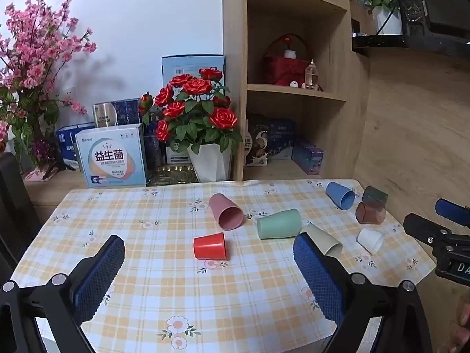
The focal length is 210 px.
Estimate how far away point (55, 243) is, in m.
0.458
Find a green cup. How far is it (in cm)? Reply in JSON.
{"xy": [283, 224], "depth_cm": 47.8}
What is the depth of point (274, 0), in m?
0.565
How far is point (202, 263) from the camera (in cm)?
44.2
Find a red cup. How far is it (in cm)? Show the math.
Position in the image: (211, 246)
Edges: (193, 249), (225, 245)
Apparent size = sqrt((225 - 193)^2 + (249 - 245)^2) = 32 px
True size ≈ 6.8 cm
Distance from the camera = focal length * true size / apparent size = 210 * 6.8 / 32 = 44.6 cm
